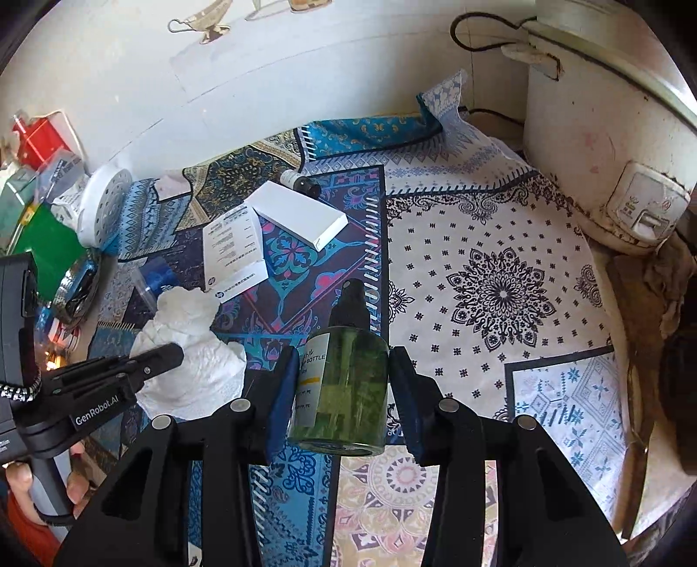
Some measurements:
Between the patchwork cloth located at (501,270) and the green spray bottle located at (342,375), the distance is 20 cm.
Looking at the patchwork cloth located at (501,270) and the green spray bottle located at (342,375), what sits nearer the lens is the green spray bottle.
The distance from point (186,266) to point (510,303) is 40 cm.
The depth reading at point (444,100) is 21 cm.
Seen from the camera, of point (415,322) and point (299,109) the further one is point (299,109).
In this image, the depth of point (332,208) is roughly 29 cm.
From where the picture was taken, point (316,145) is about 38 cm away.
